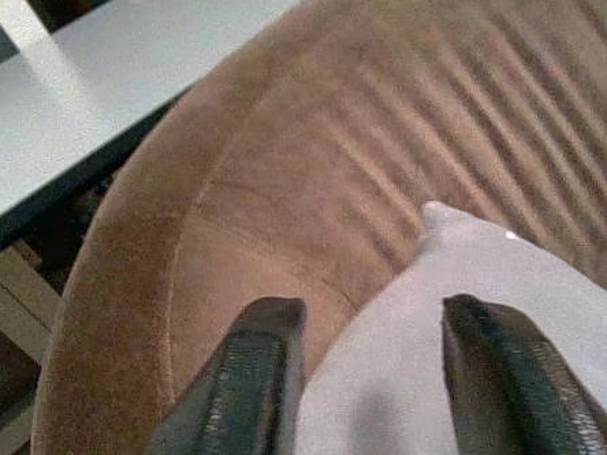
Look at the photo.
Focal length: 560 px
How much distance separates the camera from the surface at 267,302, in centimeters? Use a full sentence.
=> The distance between the lens and the surface at 267,302 is 9.5 cm.
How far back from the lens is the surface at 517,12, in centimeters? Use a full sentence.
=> The surface at 517,12 sits 46.4 cm from the camera.
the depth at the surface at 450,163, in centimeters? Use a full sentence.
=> The depth of the surface at 450,163 is 42.9 cm.
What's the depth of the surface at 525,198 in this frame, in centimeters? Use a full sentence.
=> The distance between the lens and the surface at 525,198 is 45.4 cm.
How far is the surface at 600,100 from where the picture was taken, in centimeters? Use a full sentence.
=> The camera is separated from the surface at 600,100 by 47.5 cm.
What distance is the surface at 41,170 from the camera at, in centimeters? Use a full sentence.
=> Relative to the camera, the surface at 41,170 sits at a depth of 47.4 cm.
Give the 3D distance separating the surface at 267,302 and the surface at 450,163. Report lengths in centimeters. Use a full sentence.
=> Between the surface at 267,302 and the surface at 450,163, the distance is 36.1 cm.
